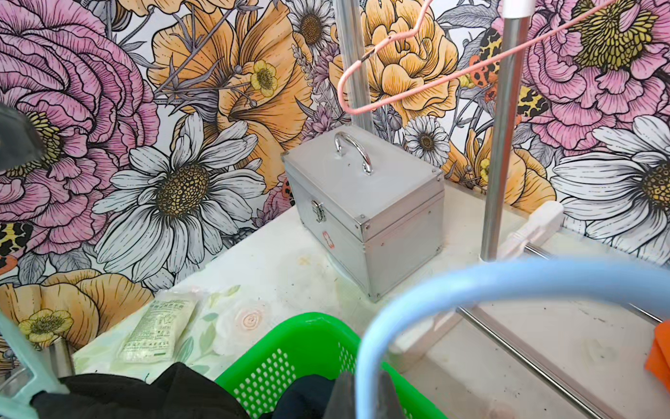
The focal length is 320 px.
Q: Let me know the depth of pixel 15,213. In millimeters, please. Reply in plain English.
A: About 499 millimeters.
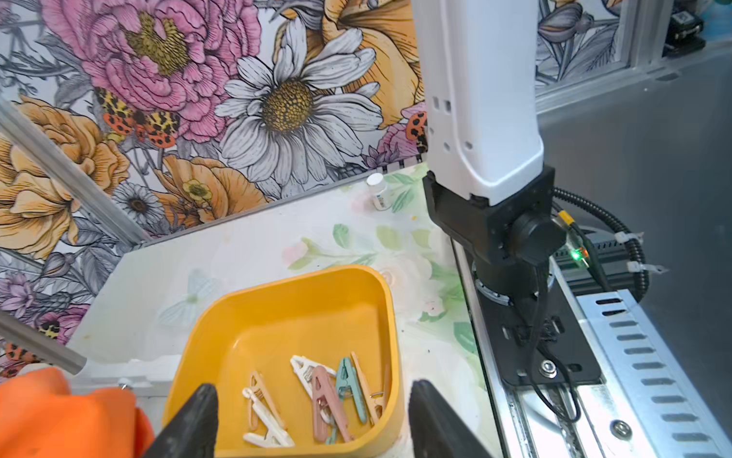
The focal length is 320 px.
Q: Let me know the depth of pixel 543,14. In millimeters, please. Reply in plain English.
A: About 487 millimeters.
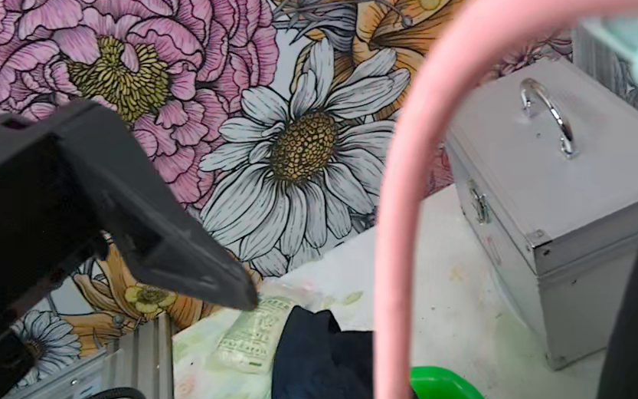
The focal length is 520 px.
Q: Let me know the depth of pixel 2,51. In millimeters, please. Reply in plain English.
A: About 573 millimeters.
